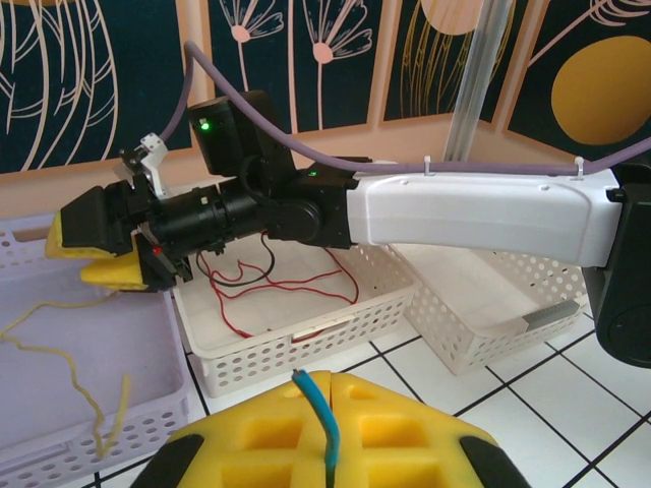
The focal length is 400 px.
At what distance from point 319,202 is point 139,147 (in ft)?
0.659

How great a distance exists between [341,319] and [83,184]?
1.454ft

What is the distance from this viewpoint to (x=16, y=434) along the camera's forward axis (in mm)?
359

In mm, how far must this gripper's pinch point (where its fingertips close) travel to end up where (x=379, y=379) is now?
369

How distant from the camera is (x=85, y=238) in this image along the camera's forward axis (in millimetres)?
315

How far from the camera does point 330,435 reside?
0.212 ft

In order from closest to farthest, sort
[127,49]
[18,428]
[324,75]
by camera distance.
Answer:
[18,428] < [127,49] < [324,75]

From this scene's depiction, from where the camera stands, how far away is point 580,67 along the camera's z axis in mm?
718

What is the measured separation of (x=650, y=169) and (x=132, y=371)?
0.480 metres

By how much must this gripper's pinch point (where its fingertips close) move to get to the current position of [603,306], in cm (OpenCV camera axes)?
(17.3, 0.3, 15.5)

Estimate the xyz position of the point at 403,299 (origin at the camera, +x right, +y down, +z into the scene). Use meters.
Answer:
(0.090, 0.060, 0.453)

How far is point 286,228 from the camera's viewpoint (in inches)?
13.08

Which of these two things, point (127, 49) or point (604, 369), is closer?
point (604, 369)

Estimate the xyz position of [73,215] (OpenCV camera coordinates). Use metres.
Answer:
(-0.205, -0.026, 0.328)

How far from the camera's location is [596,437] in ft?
1.314

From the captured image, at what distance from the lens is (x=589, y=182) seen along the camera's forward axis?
9.77 inches

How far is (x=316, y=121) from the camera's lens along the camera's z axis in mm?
743

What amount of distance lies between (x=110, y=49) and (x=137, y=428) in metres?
0.467

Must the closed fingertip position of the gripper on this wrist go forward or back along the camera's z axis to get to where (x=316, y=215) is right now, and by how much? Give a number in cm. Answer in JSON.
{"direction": "forward", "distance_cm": 22.1}

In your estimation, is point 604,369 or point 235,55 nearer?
point 604,369

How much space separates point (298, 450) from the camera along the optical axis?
0.200ft

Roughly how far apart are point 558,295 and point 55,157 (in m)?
0.709

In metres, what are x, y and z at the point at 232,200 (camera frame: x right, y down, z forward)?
(-0.078, -0.039, 0.344)

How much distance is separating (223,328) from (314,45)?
481 mm

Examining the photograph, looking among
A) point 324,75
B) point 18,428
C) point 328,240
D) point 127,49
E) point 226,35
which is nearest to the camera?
point 328,240

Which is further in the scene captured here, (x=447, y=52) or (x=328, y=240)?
(x=447, y=52)

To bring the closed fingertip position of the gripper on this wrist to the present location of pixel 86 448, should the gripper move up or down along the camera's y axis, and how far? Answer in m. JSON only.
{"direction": "down", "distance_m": 0.125}
